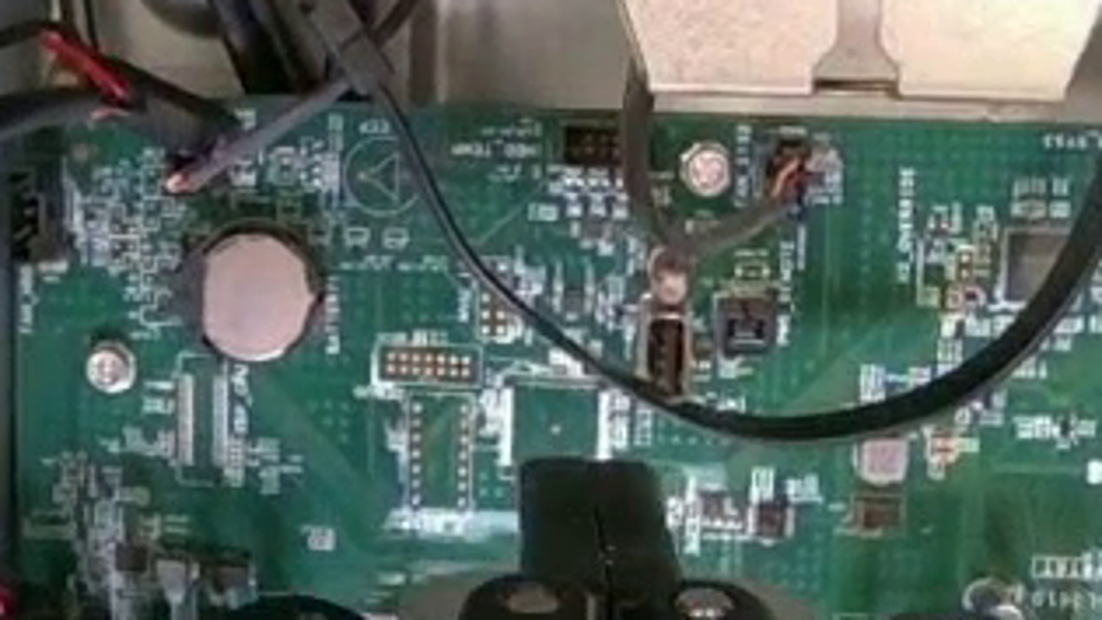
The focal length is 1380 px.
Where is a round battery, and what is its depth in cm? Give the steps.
Position in the image: (253, 295)
Opposite edges: (183, 294), (323, 294)
Span in pixels = 323 − 183 = 140 px
True span ≈ 2.2 cm
Depth = focal length × true span / span in pixels = 1380 × 2.2 / 140 = 21.7 cm
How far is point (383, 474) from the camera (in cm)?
22.4
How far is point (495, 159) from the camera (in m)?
0.22
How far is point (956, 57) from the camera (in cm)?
13.0
